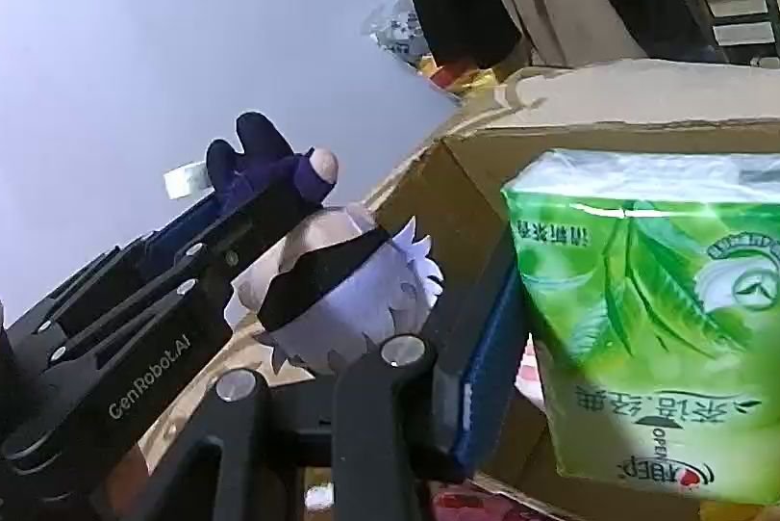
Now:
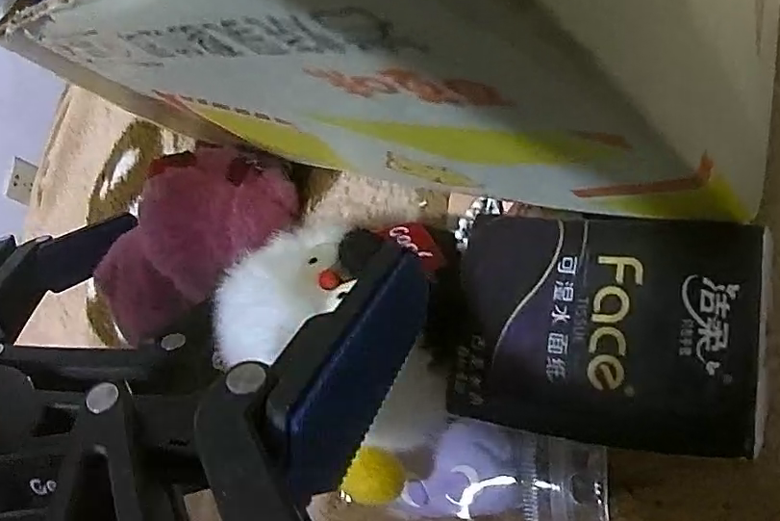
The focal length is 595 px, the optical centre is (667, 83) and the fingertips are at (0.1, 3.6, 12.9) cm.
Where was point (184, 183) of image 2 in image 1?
[473, 519]
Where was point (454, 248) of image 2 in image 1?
out of view
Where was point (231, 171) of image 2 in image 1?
[507, 516]
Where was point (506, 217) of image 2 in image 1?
out of view
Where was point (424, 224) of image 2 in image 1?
out of view
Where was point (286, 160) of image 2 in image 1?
[546, 516]
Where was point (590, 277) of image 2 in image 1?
out of view
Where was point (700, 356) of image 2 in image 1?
out of view
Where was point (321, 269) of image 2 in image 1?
out of view
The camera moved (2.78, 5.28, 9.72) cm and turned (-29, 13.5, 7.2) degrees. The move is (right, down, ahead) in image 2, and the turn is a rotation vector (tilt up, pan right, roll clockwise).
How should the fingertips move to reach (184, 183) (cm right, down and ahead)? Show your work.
Match in image 1: (473, 519)
Lens distortion: too large to triangulate
Depth by eye ≈ 12.4 cm
Right of the camera ≈ -13.5 cm
Down from the camera ≈ 2.8 cm
From the fingertips = (right, down, depth) - fingertips = (-13.5, 2.8, 12.4) - (0.1, 3.6, 12.9) = (-13.6, -0.8, -0.5) cm
Between the fingers? no
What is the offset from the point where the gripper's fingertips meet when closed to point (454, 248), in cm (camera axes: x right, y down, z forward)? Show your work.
Match in image 1: out of view, so can't triangulate
Depth by eye ≈ 13.3 cm
Right of the camera ≈ -5.1 cm
Down from the camera ≈ 4.0 cm
From the fingertips = (right, down, depth) - fingertips = (-5.1, 4.0, 13.3) - (0.1, 3.6, 12.9) = (-5.2, 0.4, 0.4) cm
Between the fingers? no
